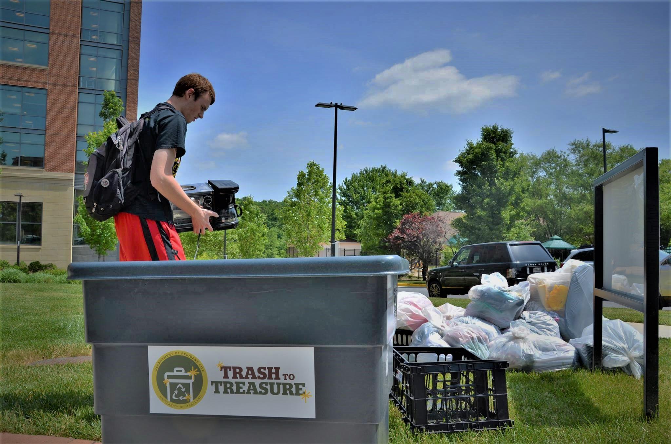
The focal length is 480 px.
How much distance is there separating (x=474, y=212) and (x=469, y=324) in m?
26.3

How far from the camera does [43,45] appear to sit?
2948 cm

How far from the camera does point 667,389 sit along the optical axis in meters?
3.80

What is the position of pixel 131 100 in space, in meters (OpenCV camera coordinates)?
(-13.37, -7.95, 31.62)

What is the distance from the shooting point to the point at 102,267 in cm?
121

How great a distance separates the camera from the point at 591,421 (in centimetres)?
299

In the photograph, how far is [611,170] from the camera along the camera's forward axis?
391cm

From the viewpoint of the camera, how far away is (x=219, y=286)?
119 centimetres

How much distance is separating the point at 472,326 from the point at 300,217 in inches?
826

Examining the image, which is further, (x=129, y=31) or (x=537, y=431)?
(x=129, y=31)

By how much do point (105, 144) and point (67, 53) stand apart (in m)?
33.5

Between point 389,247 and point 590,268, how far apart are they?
33484 mm

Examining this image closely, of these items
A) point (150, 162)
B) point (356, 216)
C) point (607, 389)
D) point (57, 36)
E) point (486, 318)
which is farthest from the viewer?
point (356, 216)

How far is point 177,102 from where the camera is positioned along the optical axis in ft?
7.10

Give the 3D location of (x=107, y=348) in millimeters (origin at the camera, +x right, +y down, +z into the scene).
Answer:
(-587, 326, 1246)

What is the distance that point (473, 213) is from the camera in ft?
98.6

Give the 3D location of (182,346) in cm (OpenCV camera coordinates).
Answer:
(-38, 31, 120)

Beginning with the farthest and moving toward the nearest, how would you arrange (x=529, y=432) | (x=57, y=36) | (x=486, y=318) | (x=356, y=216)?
(x=356, y=216)
(x=57, y=36)
(x=486, y=318)
(x=529, y=432)

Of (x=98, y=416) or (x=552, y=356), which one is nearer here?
(x=98, y=416)

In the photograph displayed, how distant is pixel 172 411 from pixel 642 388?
3.79 metres

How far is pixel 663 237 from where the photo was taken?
29.1m

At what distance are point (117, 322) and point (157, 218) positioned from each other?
0.79 metres

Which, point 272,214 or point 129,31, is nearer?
point 129,31
